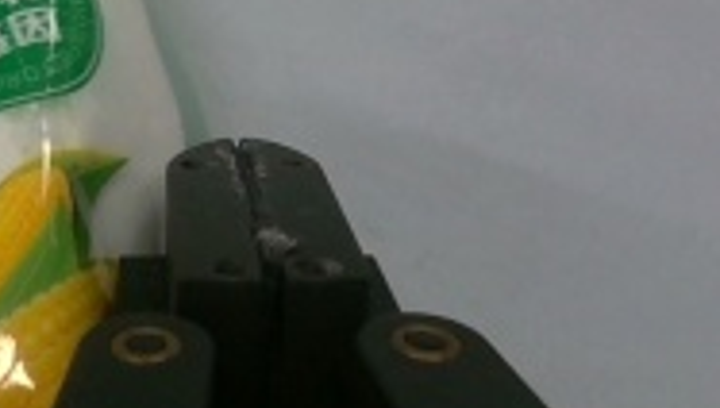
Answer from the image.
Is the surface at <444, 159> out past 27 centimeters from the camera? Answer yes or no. No
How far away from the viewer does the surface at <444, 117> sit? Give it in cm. The camera is 15.3 centimeters from the surface at <444, 117>.
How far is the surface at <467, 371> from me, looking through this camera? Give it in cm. Estimated at 7.4 centimeters.
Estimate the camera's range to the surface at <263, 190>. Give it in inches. It's about 3.8 inches away.
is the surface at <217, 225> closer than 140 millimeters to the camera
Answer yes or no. Yes
